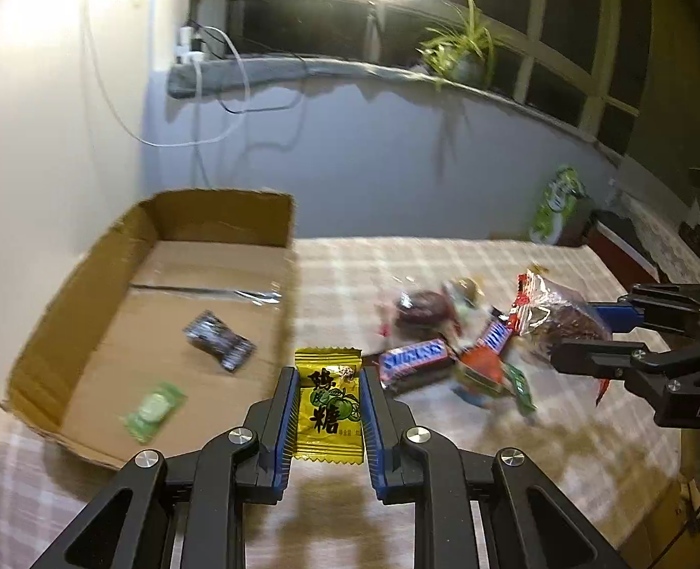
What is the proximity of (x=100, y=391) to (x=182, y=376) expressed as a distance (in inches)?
2.79

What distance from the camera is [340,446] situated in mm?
105

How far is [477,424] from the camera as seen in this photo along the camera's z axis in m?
0.204

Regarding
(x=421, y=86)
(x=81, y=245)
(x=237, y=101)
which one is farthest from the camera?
(x=421, y=86)

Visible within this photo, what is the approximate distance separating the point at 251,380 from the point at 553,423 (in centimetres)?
25.0

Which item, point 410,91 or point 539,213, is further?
point 539,213

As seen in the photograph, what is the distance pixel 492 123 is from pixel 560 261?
1.627 ft

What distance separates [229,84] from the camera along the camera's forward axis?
0.519 m

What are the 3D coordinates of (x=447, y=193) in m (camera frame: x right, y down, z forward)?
(0.277, -0.258, 0.829)

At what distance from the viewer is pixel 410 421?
0.286 feet

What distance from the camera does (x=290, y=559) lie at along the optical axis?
12.0cm

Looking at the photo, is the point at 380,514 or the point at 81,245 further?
the point at 81,245

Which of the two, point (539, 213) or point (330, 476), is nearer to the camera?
point (330, 476)

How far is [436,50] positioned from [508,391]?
723 millimetres

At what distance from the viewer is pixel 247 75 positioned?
20.43 inches

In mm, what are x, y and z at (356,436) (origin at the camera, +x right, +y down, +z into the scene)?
(3, 56, 107)

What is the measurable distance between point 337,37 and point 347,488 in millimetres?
1008

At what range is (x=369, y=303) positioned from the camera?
0.287 metres

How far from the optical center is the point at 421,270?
338 millimetres

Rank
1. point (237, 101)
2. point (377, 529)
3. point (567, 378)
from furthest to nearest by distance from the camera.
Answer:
point (237, 101) > point (567, 378) > point (377, 529)

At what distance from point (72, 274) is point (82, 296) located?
2.2cm

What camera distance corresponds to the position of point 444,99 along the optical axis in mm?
646

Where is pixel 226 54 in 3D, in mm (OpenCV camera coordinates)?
(-323, -635, 634)
